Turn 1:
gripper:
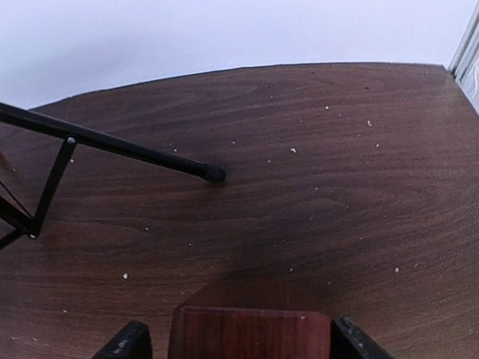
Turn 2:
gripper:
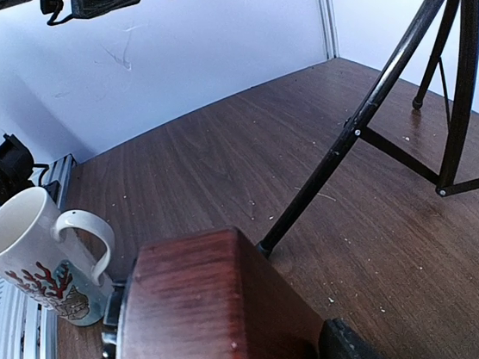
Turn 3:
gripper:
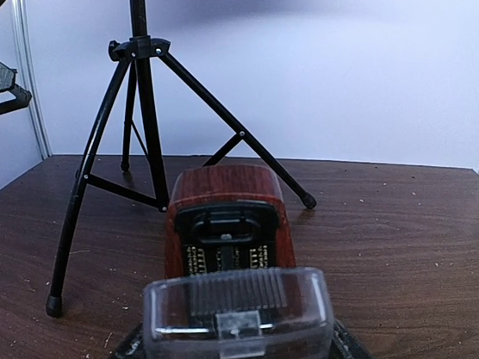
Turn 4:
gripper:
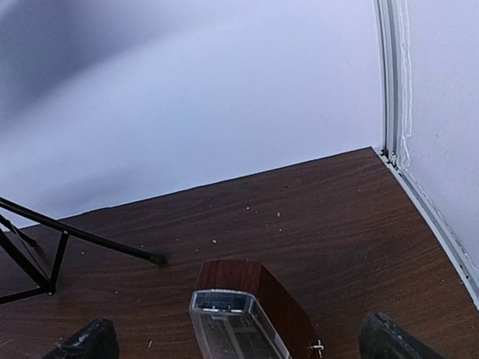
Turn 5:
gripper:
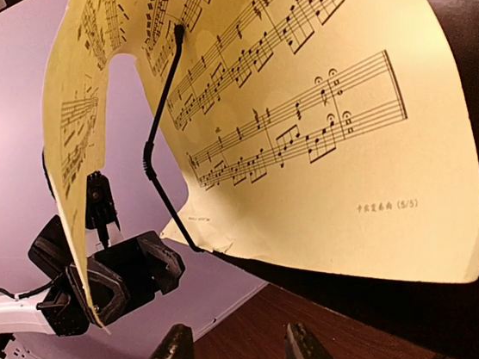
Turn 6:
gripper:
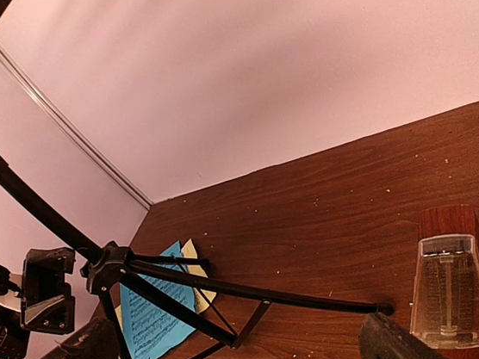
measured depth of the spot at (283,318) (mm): 391
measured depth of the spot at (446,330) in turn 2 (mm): 179
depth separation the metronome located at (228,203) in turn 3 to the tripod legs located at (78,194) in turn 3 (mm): 183
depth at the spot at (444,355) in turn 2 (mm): 164
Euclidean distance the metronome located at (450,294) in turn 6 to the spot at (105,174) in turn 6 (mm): 999
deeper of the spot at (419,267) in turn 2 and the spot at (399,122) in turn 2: spot at (399,122) in turn 2
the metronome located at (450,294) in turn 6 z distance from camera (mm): 151
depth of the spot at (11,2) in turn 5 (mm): 1672
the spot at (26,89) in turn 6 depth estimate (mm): 748
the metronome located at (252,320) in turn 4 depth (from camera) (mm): 146
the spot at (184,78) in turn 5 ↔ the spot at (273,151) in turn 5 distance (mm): 82
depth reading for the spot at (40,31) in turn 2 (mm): 450
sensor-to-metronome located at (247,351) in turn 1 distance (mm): 64
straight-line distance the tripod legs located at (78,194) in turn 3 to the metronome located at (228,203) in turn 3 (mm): 246
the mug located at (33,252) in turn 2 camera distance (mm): 191
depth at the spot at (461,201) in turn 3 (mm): 423
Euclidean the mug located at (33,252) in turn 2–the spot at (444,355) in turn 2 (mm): 342
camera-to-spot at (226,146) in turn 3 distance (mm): 380
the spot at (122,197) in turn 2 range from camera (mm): 430
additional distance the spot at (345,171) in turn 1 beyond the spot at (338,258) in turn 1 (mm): 50
